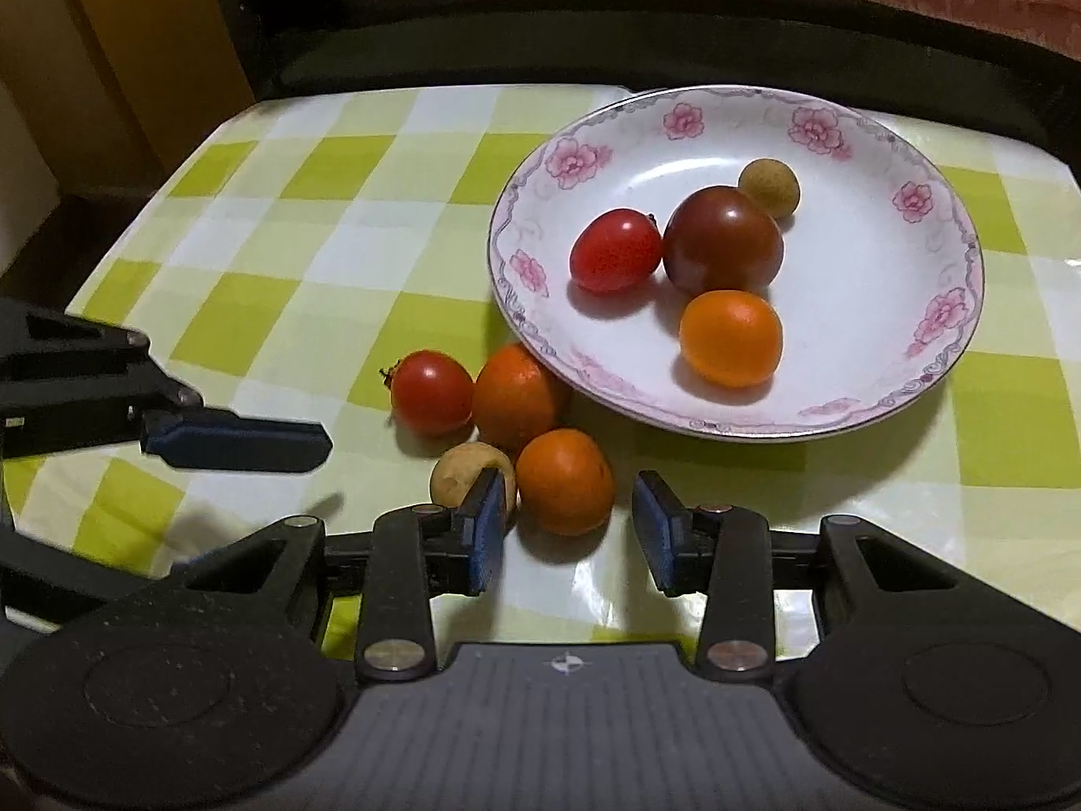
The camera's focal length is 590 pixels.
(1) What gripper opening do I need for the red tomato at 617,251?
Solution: 3.4 centimetres
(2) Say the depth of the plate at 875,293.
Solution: 20.0 centimetres
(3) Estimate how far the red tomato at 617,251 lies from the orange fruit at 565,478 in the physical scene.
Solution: 9.1 centimetres
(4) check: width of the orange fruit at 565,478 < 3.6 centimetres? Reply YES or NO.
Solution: YES
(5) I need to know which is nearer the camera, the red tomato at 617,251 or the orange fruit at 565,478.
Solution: the orange fruit
